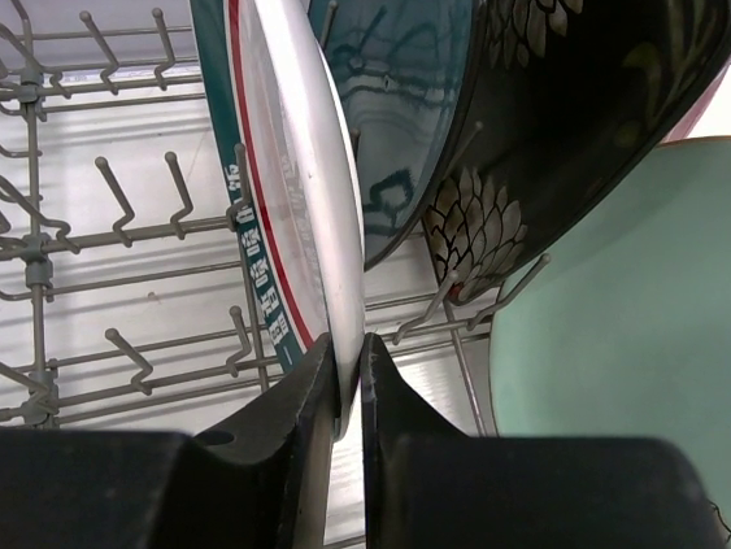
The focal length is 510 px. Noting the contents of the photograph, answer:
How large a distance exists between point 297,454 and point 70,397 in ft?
0.753

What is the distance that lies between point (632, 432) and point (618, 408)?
12 millimetres

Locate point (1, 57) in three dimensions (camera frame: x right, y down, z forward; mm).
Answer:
(-228, -136, 323)

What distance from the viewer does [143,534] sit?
1.38 inches

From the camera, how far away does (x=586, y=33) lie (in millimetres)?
182

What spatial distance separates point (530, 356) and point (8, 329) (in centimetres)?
28.2

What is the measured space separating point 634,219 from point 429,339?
0.140m

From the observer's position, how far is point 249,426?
0.263 ft

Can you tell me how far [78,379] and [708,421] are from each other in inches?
11.72

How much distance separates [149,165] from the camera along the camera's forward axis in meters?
0.335

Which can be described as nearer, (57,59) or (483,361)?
(483,361)

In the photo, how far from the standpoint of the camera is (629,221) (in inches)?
8.19

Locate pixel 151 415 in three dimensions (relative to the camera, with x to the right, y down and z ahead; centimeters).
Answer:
(-11.6, 7.7, 27.3)

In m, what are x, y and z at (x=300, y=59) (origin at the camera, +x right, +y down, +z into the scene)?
(-0.014, -0.047, 0.113)

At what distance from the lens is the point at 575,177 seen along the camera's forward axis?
0.613ft

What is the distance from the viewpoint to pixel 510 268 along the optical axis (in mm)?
225

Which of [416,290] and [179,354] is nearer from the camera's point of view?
[179,354]

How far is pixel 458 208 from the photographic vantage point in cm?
27.8

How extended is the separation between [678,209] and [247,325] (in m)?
0.221

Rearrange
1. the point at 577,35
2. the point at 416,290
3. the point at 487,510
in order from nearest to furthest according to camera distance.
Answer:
1. the point at 487,510
2. the point at 577,35
3. the point at 416,290

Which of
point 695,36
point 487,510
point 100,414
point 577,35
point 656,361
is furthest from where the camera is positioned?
point 100,414

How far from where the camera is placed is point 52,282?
0.944ft

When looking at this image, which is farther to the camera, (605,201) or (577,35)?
(605,201)
